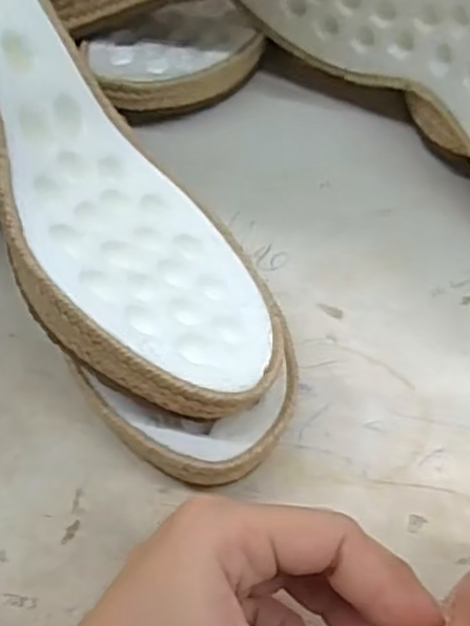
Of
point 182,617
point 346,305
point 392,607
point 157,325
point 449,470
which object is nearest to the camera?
point 182,617

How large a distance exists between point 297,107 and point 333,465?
0.212 meters

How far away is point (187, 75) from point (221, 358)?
0.194 m

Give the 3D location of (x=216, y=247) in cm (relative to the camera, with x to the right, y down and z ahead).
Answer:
(-0.8, -2.4, 29.7)

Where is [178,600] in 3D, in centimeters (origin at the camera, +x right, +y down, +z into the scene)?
(-1.4, 7.1, 17.3)

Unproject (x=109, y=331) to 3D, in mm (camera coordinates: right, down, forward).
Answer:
(-41, 7, 242)

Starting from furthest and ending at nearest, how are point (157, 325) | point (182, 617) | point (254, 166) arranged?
1. point (254, 166)
2. point (157, 325)
3. point (182, 617)

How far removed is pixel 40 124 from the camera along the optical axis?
0.285m

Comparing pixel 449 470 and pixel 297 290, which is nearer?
pixel 449 470

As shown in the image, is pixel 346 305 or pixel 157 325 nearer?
pixel 157 325

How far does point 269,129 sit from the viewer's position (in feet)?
1.343

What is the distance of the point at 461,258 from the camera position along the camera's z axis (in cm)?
35.9

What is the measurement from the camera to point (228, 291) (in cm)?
28.2

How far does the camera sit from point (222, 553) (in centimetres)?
18.4

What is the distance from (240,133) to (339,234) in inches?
3.22

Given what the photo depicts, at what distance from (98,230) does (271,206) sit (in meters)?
0.122

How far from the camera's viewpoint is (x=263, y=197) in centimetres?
38.1

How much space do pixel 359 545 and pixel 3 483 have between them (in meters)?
0.148

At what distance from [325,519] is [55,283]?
0.117m

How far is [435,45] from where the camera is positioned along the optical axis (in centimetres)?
36.9

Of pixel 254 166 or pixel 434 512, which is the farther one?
pixel 254 166

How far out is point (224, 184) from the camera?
0.385 meters

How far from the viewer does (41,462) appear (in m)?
0.283
